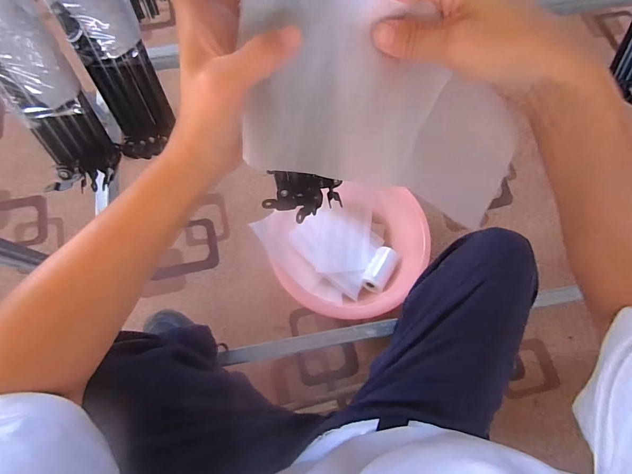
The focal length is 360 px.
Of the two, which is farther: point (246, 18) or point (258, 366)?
point (258, 366)

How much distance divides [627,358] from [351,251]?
0.70 meters

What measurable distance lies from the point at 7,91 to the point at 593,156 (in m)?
0.40

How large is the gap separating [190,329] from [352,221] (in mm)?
494

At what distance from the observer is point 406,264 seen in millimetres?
868

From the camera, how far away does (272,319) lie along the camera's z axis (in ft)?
3.00

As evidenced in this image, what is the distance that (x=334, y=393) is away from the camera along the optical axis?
84.2 cm

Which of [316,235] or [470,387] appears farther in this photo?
[316,235]

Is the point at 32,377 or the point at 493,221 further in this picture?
the point at 493,221

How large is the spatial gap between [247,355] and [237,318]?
0.23 meters

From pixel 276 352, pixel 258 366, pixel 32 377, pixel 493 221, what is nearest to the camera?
pixel 32 377

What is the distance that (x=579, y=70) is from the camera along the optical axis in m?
0.19

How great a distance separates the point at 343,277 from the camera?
2.938 feet

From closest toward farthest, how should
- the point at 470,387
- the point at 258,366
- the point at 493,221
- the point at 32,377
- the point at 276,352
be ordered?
the point at 32,377 < the point at 470,387 < the point at 276,352 < the point at 258,366 < the point at 493,221

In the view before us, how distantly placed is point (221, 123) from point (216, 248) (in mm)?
785

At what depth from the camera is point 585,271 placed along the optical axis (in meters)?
0.27

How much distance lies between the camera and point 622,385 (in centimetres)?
23.3

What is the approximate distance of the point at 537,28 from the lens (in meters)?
0.18

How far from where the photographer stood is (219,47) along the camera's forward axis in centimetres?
19.1

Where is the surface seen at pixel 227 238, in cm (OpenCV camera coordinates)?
(-23.5, 0.5, 95.3)

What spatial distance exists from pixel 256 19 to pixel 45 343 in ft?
0.74

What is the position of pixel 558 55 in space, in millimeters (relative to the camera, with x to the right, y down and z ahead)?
(125, -94, 186)

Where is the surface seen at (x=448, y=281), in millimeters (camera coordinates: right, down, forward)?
(195, 66, 526)
